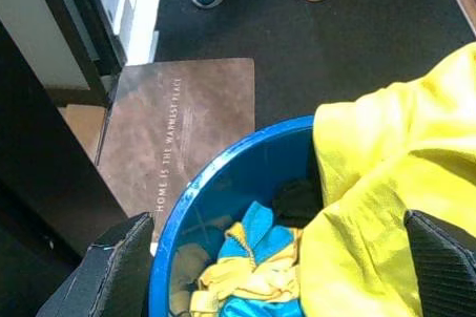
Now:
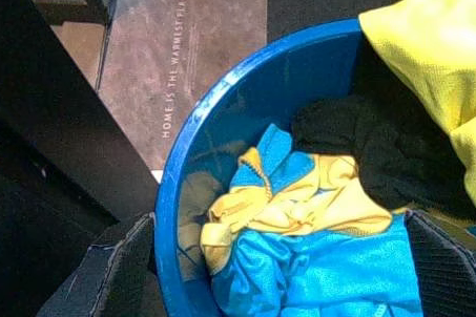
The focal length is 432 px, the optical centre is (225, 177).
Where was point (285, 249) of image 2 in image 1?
[267, 315]
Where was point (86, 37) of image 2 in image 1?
[88, 118]
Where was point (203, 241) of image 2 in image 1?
[192, 308]
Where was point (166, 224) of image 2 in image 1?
[159, 290]
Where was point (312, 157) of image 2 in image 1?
[291, 231]
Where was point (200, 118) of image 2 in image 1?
[190, 197]
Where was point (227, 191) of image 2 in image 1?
[215, 262]
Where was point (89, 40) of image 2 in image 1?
[91, 120]
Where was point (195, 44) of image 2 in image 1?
[189, 125]
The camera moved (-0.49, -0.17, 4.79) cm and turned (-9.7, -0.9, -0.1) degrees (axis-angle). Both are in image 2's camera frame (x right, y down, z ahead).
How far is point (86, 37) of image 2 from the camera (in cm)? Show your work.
Same point in image 1: (88, 118)
Lens distortion: small
Corrected for the turn = (88, 118) rotated by (9.7, 0.9, 0.1) degrees = (90, 41)
Shift in x = 90 - 86 = 4 px, too small to triangulate
Depth by eye ≈ 102.2 cm
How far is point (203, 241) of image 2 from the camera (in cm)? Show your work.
Same point in image 1: (192, 308)
Lens distortion: small
Corrected for the turn = (192, 308) rotated by (9.7, 0.9, 0.1) degrees = (200, 231)
Shift in y = 231 - 241 = -10 px
Pixels from centre = 231 - 177 = 54 px
Depth = (focal length × move down - pixels from centre × move ahead) / shift = (432 × (-0.17) - 54 × 4.79) / (-10) = (-73.44 - 258.66) / (-10) = -332.1 / (-10) = 33.2 cm
